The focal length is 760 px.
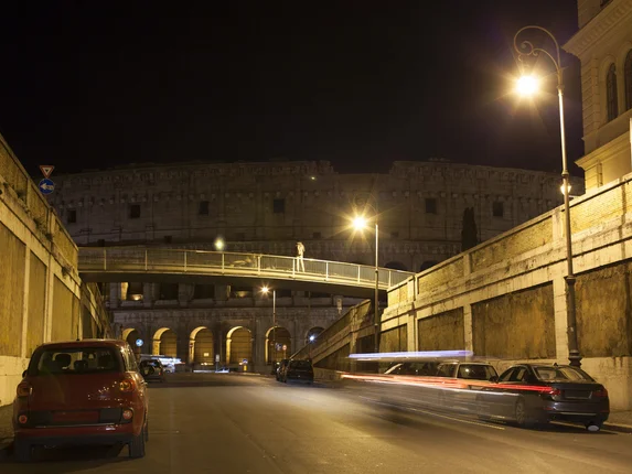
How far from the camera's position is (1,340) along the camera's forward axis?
2094 centimetres

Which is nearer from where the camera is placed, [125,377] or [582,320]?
[125,377]

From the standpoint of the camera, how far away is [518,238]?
28.3 m

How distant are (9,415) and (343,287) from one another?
121ft

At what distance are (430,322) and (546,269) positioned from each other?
13.9 m

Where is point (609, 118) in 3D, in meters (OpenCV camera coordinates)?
(13.30, -5.38, 34.61)

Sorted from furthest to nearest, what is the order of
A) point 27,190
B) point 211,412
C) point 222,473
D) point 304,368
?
point 304,368
point 27,190
point 211,412
point 222,473

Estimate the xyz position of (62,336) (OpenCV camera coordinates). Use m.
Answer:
(-11.31, 4.45, 33.96)

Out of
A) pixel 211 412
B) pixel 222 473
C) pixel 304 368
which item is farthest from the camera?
pixel 304 368

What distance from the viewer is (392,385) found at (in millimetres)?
26478

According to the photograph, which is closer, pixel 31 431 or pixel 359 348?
pixel 31 431

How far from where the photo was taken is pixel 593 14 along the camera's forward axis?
35.5 metres

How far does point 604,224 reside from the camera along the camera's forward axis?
72.2 ft

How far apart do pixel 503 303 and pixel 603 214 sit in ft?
27.3

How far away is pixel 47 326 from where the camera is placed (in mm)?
28542

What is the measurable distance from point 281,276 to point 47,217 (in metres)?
24.0

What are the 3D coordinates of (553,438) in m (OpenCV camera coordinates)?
(4.67, 3.96, 15.02)

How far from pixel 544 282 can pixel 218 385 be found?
22766mm

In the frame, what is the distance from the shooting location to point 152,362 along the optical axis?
50336 millimetres

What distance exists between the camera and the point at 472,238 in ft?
229

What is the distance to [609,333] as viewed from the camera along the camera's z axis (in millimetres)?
22265

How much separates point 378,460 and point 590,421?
7646 millimetres

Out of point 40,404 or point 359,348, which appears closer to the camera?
point 40,404
